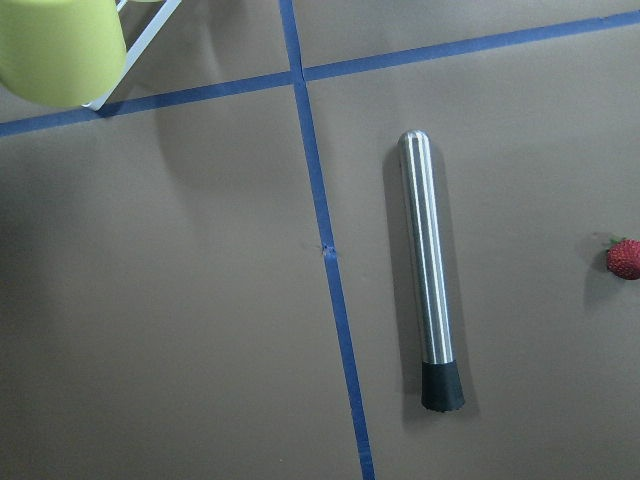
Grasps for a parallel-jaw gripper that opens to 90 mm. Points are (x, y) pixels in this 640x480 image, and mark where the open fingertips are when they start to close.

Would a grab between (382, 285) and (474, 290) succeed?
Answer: Yes

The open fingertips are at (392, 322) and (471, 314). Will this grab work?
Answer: Yes

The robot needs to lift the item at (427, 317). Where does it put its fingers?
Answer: [[396, 273], [455, 267]]

